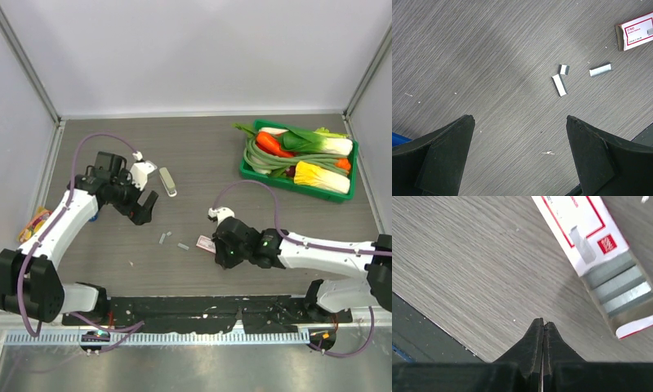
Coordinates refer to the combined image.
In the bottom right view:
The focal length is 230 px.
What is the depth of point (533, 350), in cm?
9.4
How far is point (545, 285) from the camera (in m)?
0.183
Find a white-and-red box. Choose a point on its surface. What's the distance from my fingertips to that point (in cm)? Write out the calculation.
Where the fingertips would meet: at (543, 326), depth ≈ 14.9 cm
White-and-red box: at (593, 235), depth ≈ 15.0 cm
Ahead = object depth - fingertip depth = 15.0 - 14.9 = 0.1 cm
Right of the fingertips ≈ 3.3 cm
Down from the fingertips ≈ -5.9 cm
Total distance = sqrt(ahead^2 + right^2 + down^2) = sqrt(0.1^2 + 3.3^2 + (-5.9)^2) = 6.8 cm
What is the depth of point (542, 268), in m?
0.179
